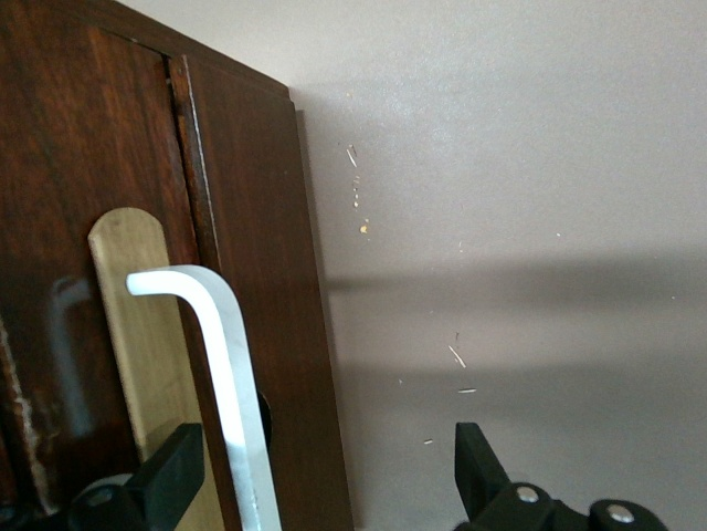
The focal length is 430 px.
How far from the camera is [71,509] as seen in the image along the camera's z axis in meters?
0.100

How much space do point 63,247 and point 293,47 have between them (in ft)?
0.662

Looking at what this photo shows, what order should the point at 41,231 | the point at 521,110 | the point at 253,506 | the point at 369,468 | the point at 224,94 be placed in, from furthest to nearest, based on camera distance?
1. the point at 369,468
2. the point at 521,110
3. the point at 224,94
4. the point at 253,506
5. the point at 41,231

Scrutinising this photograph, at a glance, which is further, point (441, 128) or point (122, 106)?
point (441, 128)

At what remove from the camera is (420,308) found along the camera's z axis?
0.276m

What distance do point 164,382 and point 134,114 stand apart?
0.094 m

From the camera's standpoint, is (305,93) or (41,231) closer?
(41,231)

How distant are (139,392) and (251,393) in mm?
35

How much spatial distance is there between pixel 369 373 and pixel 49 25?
0.243 m

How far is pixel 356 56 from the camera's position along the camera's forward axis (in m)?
0.256

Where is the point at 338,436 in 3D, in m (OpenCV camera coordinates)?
(-0.013, 0.116, 0.299)

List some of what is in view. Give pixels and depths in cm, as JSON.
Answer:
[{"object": "handle", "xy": [227, 365], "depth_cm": 13.3}]

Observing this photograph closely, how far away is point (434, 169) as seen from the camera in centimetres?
25.6

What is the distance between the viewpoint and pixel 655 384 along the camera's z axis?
244 mm

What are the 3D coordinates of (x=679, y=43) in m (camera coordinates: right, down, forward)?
(0.160, -0.112, 0.211)

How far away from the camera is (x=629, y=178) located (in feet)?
0.749

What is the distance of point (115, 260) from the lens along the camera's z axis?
13.3cm

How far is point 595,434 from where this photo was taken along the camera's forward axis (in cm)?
25.9
